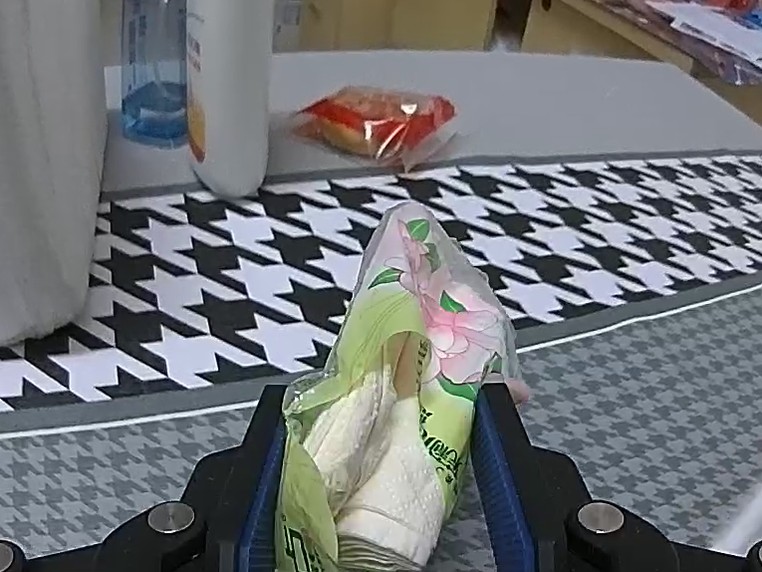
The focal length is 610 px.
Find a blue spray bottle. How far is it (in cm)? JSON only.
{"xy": [155, 48], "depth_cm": 28.6}
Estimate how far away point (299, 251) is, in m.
0.261
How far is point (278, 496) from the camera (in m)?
0.090
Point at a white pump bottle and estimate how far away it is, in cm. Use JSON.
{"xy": [235, 28], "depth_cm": 23.4}
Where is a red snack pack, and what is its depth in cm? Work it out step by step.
Pixel: (380, 123)
Opposite edges: (295, 117), (442, 133)
Apparent size = √((442 - 295)² + (133 - 117)²) = 148 px
True size ≈ 8.1 cm
Distance = focal length × true size / apparent size = 610 × 8.1 / 148 = 33.4 cm
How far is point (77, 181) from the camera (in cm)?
21.1
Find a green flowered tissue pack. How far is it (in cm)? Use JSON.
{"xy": [409, 347], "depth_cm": 10.8}
